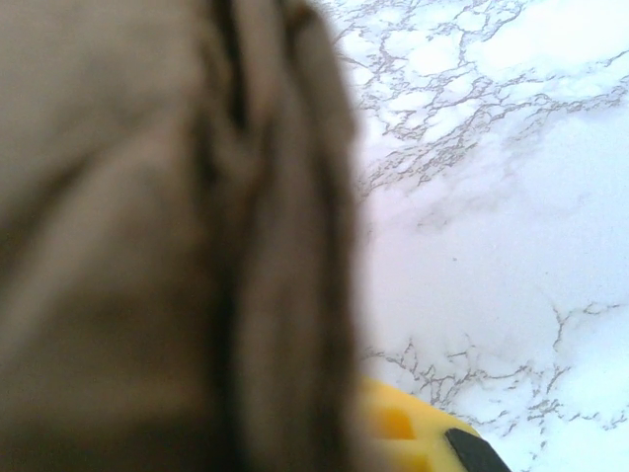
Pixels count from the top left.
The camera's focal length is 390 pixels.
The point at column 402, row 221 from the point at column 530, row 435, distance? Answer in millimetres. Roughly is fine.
101 mm.
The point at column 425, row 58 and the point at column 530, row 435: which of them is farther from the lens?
The point at column 425, row 58.
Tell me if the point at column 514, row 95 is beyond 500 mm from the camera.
No.
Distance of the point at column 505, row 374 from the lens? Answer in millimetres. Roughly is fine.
157 mm.
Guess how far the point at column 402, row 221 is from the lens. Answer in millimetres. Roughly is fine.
184 mm.
